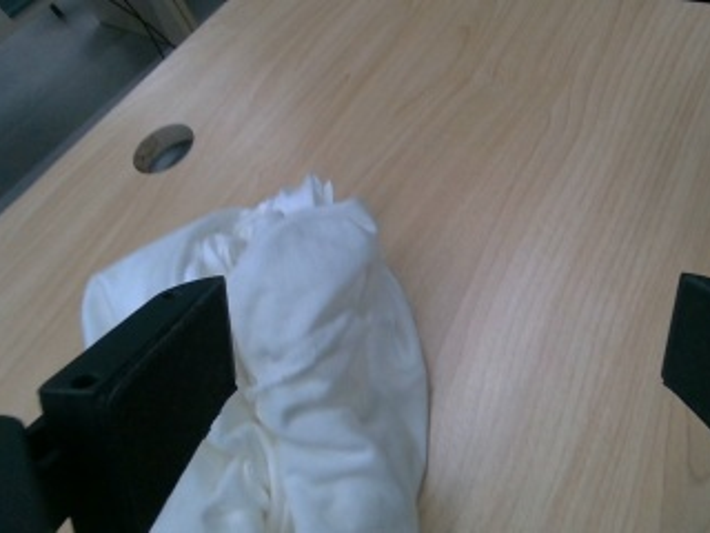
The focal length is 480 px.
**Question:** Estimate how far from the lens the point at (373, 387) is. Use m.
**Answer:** about 0.217 m

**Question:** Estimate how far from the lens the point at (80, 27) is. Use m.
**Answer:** about 1.802 m

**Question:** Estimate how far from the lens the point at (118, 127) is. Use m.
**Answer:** about 0.401 m

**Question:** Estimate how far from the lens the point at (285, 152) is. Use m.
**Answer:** about 0.334 m

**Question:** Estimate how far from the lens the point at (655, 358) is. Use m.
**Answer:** about 0.202 m

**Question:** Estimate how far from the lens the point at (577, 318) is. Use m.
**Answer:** about 0.220 m

